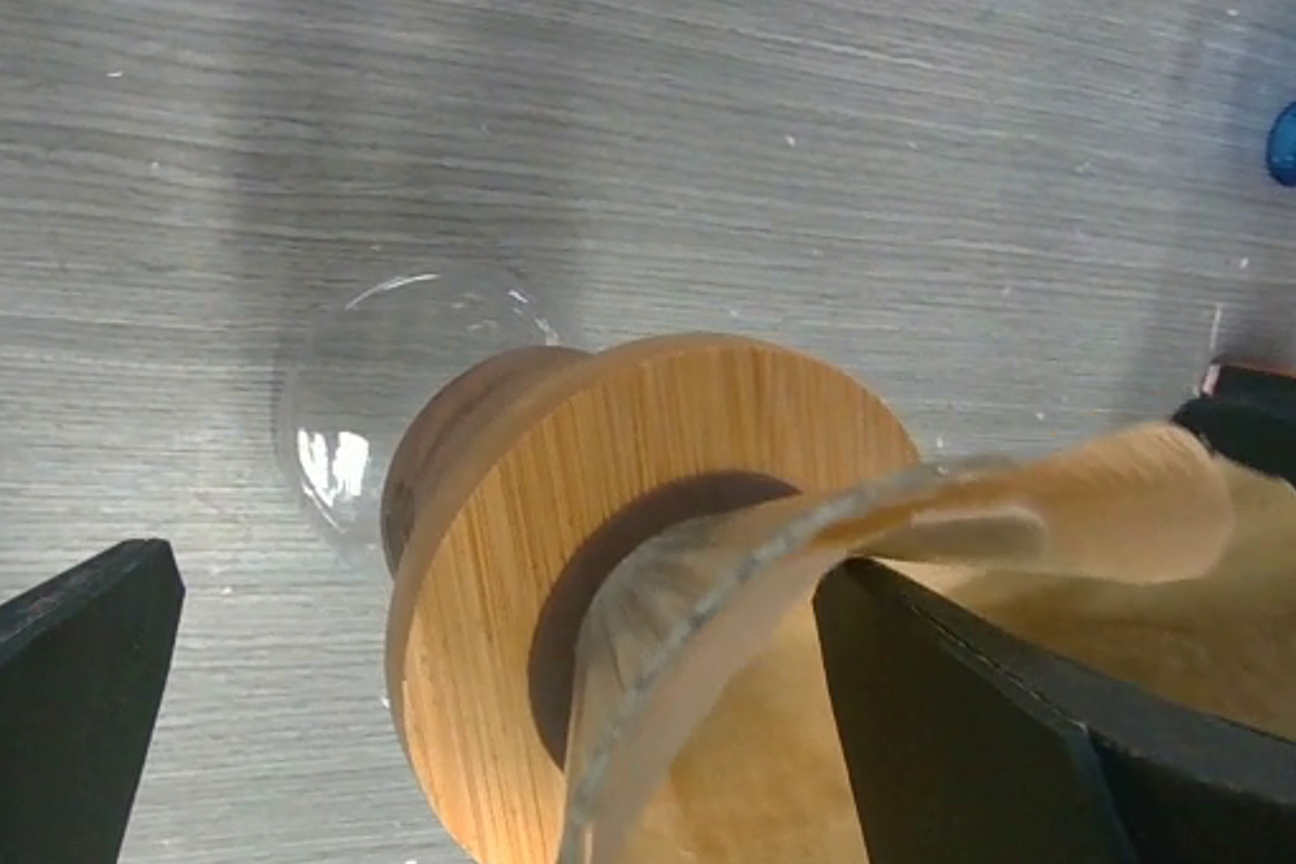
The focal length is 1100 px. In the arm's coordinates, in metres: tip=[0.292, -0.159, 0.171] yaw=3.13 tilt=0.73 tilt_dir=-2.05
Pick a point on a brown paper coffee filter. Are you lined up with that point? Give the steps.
Brown paper coffee filter: at (1147, 557)
Spot straight below the gripper: (489, 575)
Offset right in the picture ≈ 0.054 m
Offset up in the picture ≈ 0.014 m
Picture right, in the arm's axes = (cos(yaw), sin(yaw)) = (cos(3.13), sin(3.13)) = (-1.000, 0.012)
Picture up, in the arm's axes = (-sin(yaw), cos(yaw)) = (-0.012, -1.000)
Move = offset right × picture right + offset up × picture up = 0.054 × (-1.000, 0.012) + 0.014 × (-0.012, -1.000) = (-0.054, -0.013) m
Goal = tip + move = (0.292, -0.159) + (-0.054, -0.013) = (0.238, -0.172) m
Length of the move = √((-0.054)² + (-0.013)²) = 0.056 m
Lined up (within 0.02 m)? 0.056 ≥ 0.02, so no
